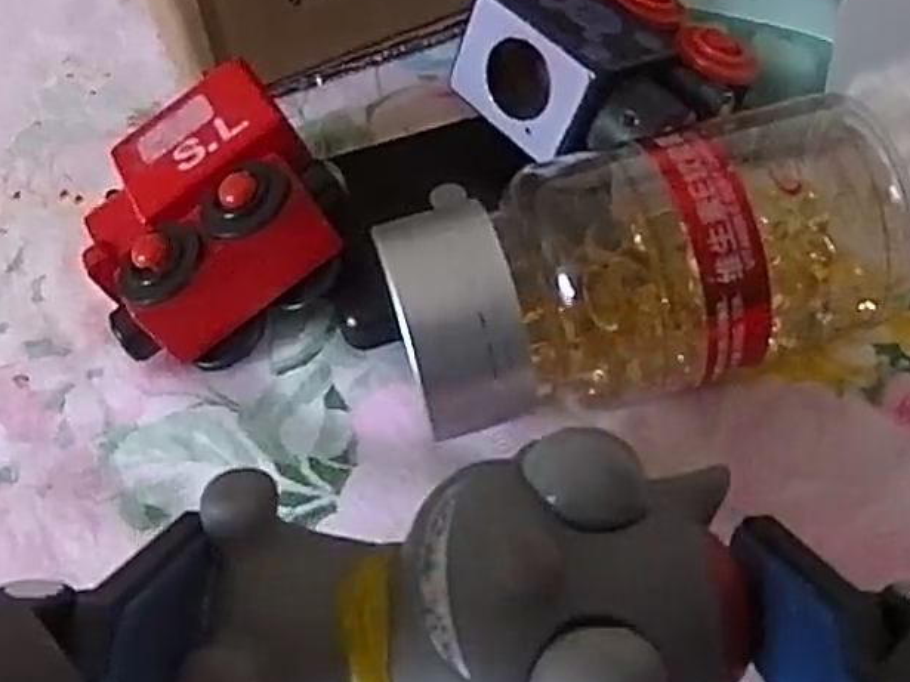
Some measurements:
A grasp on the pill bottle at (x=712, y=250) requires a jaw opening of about 42 mm.
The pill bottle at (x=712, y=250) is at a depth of 177 mm.
